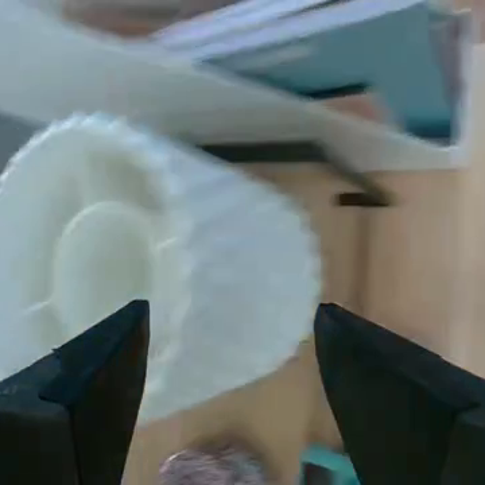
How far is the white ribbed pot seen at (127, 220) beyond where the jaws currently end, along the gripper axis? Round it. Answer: 6 cm.
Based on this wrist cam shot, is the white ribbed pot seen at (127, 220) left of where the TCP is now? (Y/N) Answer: Y.
